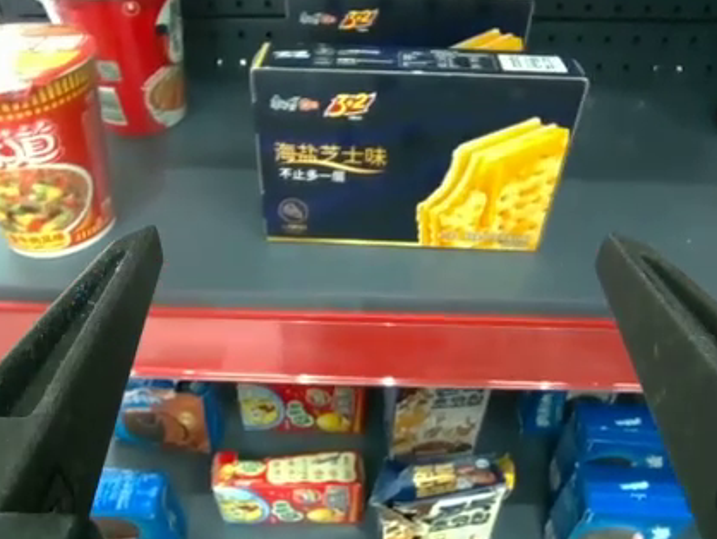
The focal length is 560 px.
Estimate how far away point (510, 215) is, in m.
0.28
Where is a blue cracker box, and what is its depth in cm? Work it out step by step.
Pixel: (412, 138)
Edges: (256, 140), (565, 154)
Size in pixels = √((565 − 256)² + (154 − 140)²) = 309 px
Physical size ≈ 14.5 cm
Depth = focal length × physical size ÷ size in pixels = 560 × 14.5 ÷ 309 = 26.3 cm
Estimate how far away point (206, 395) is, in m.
0.59
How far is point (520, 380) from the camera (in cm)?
27.1
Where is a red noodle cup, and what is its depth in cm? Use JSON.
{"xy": [9, 100], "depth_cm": 23.4}
